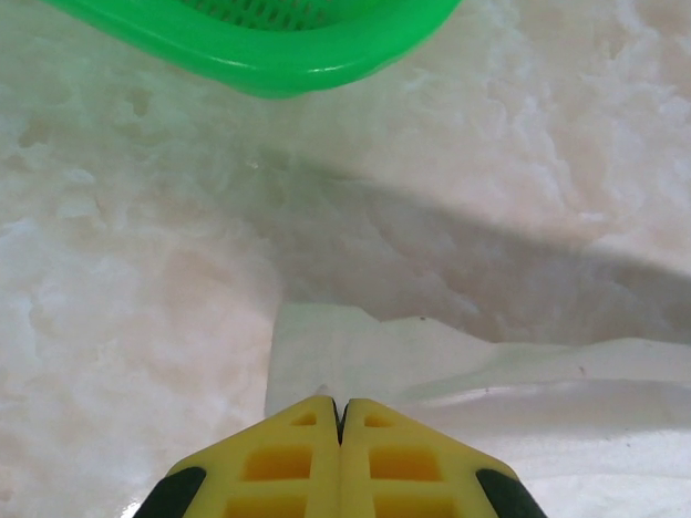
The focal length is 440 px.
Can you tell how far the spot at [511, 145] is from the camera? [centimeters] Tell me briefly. Roughly 23.1 centimetres from the viewpoint.
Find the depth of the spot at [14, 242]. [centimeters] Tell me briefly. 18.7 centimetres from the camera.
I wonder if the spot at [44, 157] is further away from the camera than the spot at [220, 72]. Yes
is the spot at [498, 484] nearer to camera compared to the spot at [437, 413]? Yes
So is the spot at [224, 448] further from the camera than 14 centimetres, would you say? No
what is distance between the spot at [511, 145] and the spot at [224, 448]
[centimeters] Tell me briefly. ~21.3 centimetres
